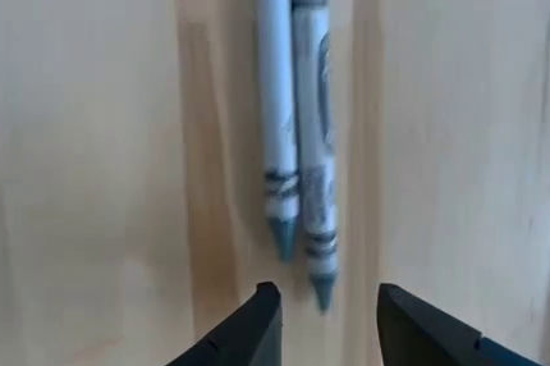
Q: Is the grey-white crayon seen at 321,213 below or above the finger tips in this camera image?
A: above
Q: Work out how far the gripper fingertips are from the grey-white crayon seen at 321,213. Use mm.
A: 23
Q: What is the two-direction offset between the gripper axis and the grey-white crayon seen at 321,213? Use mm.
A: left 4 / up 22
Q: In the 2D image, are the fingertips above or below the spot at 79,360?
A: above
